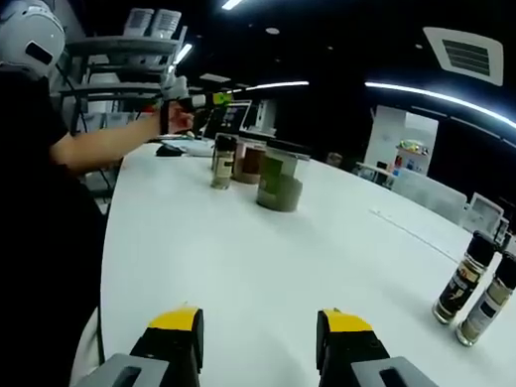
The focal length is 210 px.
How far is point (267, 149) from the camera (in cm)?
35.6
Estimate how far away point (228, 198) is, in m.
0.390
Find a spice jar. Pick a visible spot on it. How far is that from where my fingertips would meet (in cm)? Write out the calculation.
Where the fingertips would meet: pixel (276, 298), depth ≈ 12.8 cm
Spice jar: pixel (285, 167), depth ≈ 34.4 cm
Forward = object depth − fingertip depth = 34.4 − 12.8 = 21.6 cm
Right of the fingertips ≈ 3.2 cm
Down from the fingertips ≈ -13.2 cm
Distance = √(forward² + right² + down²) = √(21.6² + 3.2² + (-13.2)²) = 25.5 cm
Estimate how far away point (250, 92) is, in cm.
553.2
